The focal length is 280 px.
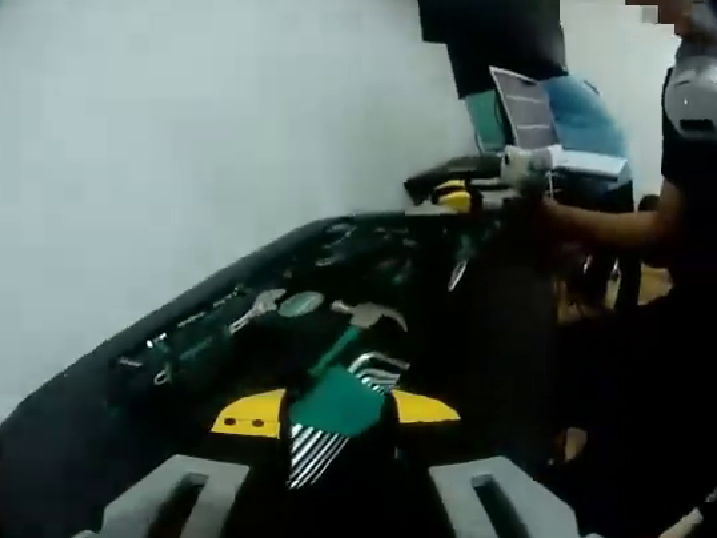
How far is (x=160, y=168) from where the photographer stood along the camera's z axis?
0.51 m

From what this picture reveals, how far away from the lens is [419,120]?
149.2cm

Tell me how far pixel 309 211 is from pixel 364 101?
609 mm

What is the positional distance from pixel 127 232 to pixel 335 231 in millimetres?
476

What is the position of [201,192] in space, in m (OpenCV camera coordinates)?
(-0.393, -0.193, 0.612)

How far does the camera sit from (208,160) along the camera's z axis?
0.61 m

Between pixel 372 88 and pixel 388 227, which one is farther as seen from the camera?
pixel 372 88

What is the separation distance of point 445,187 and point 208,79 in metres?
0.69

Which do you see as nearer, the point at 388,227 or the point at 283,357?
the point at 283,357

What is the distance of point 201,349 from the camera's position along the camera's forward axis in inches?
10.42

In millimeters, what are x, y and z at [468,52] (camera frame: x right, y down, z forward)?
(491, -935, 886)

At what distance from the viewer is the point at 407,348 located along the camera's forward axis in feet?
0.69

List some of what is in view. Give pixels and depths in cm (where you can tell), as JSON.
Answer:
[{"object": "wrench", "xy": [253, 308], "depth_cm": 33.5}, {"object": "laptop", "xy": [528, 95], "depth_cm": 57.5}, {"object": "green-handled hammer", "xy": [360, 314], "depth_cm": 27.2}, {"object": "person", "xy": [701, 216]}, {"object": "black toolbox", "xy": [200, 329], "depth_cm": 30.9}, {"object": "dark monitor", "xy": [488, 13]}]

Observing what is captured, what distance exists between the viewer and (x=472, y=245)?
35.4 cm

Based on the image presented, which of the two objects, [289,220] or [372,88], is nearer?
[289,220]

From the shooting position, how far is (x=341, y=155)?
101.0 cm

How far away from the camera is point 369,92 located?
112.1cm

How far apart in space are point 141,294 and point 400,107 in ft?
4.73
